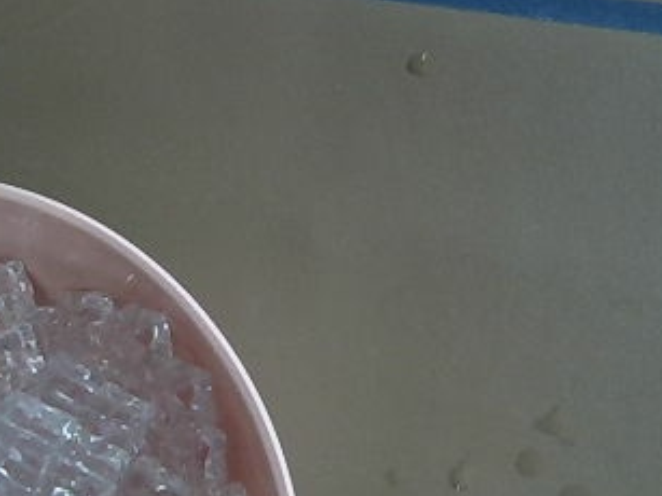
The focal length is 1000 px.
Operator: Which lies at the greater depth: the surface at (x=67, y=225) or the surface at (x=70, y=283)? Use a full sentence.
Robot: Comparing the surface at (x=70, y=283) and the surface at (x=67, y=225), the more distant object is the surface at (x=70, y=283).
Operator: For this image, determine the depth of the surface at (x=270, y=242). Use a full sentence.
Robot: In camera coordinates, the surface at (x=270, y=242) has a depth of 335 millimeters.
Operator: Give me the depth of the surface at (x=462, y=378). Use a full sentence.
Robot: The z-distance from the camera to the surface at (x=462, y=378) is 328 millimeters.
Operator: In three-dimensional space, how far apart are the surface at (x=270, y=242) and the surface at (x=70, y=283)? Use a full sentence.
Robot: In the real scene, the surface at (x=270, y=242) and the surface at (x=70, y=283) are separated by 71 millimeters, point to point.
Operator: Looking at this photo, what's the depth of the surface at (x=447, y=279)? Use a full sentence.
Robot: Measured from the camera, the surface at (x=447, y=279) is 331 millimeters away.
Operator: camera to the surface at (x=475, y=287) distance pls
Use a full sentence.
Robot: The range from the camera to the surface at (x=475, y=287) is 330 millimeters.
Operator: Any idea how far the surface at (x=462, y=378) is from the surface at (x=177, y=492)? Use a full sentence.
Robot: The direct distance between the surface at (x=462, y=378) and the surface at (x=177, y=492) works out to 99 millimeters.
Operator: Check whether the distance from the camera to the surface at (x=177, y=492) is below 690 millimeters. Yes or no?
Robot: yes
